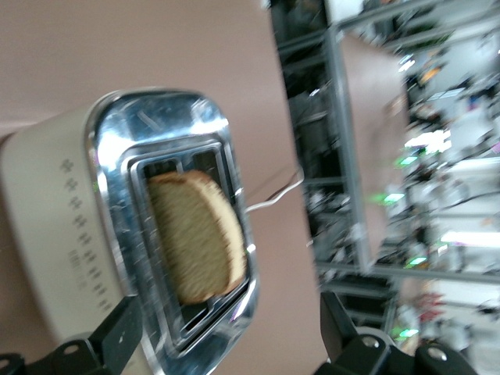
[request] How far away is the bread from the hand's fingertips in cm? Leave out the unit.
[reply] 8
